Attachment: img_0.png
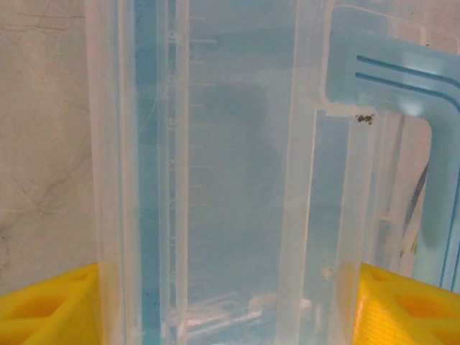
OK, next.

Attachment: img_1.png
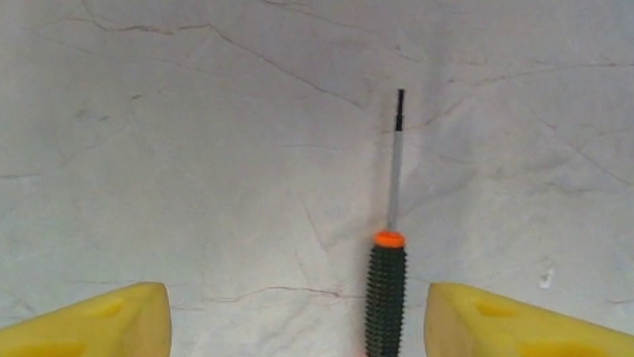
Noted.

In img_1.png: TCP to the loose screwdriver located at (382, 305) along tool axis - 64 mm.
